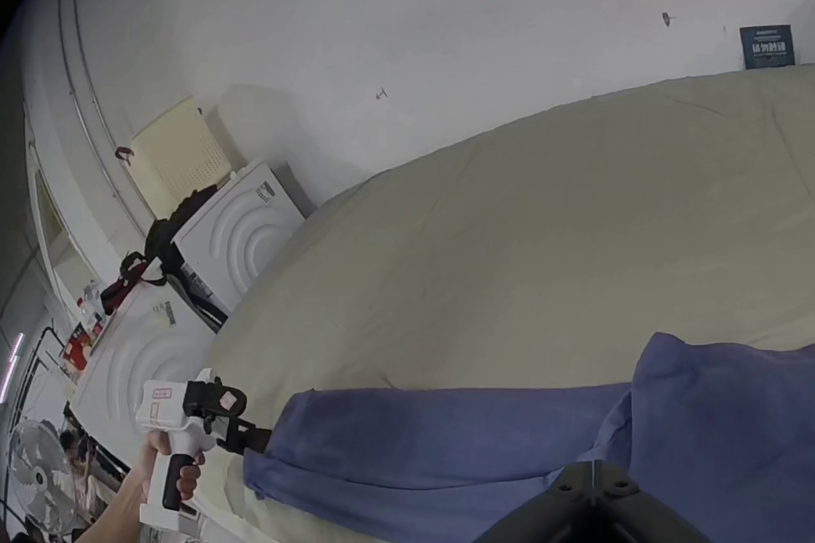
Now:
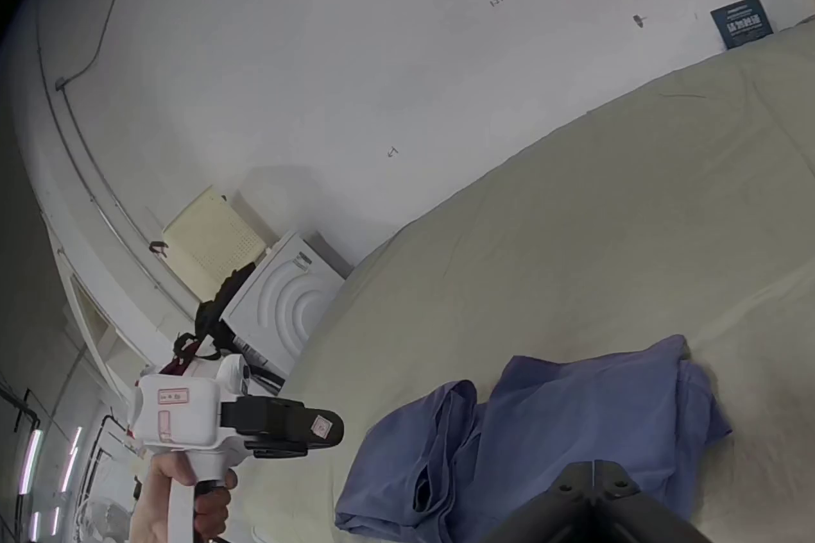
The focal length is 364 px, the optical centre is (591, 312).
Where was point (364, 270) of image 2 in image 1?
[326, 214]
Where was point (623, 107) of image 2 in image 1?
[630, 101]
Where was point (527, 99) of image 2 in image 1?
[532, 70]
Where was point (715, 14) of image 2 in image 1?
[744, 31]
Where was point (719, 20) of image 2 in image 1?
[745, 38]
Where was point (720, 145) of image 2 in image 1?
[731, 169]
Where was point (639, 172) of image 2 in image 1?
[642, 176]
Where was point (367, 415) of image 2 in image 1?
[313, 377]
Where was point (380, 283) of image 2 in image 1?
[343, 230]
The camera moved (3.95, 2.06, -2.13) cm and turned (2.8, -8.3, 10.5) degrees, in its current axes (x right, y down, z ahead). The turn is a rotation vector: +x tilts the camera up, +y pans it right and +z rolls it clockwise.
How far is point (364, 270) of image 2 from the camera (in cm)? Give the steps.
In image 1: (326, 214)
Lens distortion: too large to triangulate
Depth by eye ≈ 118.7 cm
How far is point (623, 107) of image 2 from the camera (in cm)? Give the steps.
In image 1: (630, 101)
Lens distortion: too large to triangulate
Depth by eye ≈ 82.9 cm
